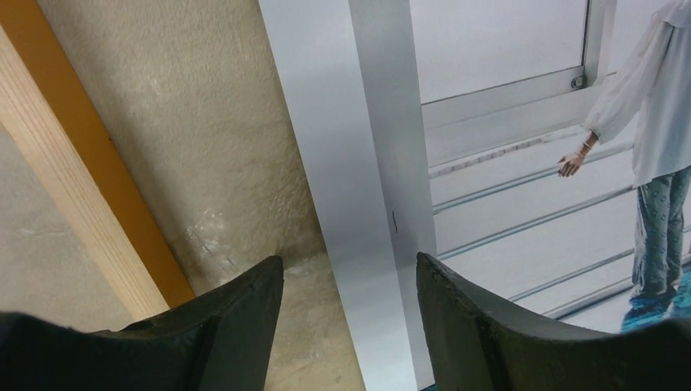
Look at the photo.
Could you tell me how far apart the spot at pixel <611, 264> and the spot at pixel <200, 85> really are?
0.205 m.
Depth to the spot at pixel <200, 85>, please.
0.116 m.
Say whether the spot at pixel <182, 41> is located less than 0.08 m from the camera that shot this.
Nope.
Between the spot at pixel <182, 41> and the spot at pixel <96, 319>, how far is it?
0.122 m.
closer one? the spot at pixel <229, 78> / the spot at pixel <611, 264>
The spot at pixel <229, 78>.
